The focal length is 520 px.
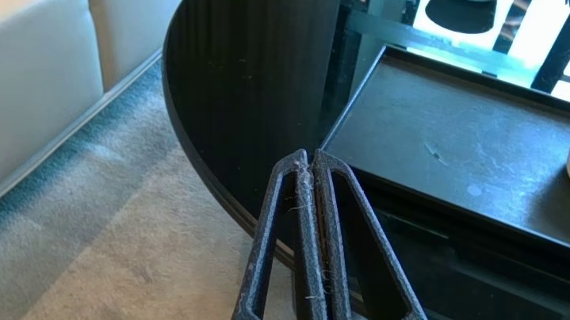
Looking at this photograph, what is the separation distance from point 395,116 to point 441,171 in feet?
0.31

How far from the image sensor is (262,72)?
2.137ft

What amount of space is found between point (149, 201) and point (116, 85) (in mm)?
272

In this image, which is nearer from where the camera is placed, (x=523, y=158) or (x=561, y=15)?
(x=523, y=158)

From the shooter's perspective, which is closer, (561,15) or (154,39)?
(561,15)

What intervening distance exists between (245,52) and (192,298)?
466 mm

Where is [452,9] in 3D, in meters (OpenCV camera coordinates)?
(0.261, -0.235, 0.840)

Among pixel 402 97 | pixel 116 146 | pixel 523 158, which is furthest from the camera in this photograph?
pixel 116 146

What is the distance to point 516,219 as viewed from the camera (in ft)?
1.66

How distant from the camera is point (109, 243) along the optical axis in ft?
3.23

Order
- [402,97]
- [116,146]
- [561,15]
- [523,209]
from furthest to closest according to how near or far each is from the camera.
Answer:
[116,146] → [561,15] → [402,97] → [523,209]

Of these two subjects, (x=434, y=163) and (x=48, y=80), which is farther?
(x=48, y=80)

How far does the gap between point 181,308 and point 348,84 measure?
1.644ft

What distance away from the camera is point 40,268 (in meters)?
0.93

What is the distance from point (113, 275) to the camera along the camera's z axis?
933 mm

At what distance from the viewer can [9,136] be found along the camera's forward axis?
860mm

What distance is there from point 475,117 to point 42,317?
0.75 metres

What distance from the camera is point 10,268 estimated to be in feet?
3.04

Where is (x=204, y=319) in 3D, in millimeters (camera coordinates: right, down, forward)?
(-143, 280, 881)

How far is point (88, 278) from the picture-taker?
36.31 inches

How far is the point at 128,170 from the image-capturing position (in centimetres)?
113.4

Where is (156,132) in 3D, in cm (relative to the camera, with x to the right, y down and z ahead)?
(-30.8, -6.3, 123.1)

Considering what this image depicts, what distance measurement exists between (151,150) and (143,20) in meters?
0.28
